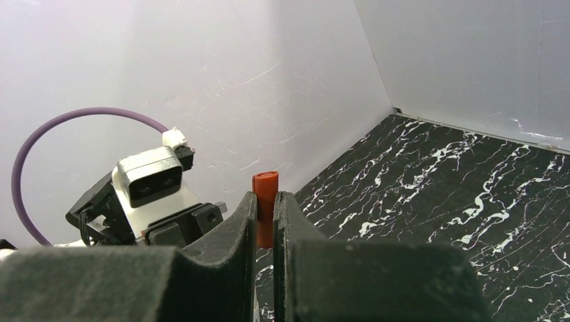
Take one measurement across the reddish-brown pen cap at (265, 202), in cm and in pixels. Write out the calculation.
Real span ≈ 3.6 cm
Edges: (265, 172), (265, 247)
Span in pixels = 247 - 172 = 75 px
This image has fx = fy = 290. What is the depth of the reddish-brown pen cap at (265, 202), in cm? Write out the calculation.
Distance = focal length · real span / span in pixels = 290 · 3.6 / 75 = 13.9 cm
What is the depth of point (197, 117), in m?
0.69
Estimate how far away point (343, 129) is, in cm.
87.9
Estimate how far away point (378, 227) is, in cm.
61.4
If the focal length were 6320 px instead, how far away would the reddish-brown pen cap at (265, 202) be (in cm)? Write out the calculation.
Distance = focal length · real span / span in pixels = 6320 · 3.6 / 75 = 303.4 cm
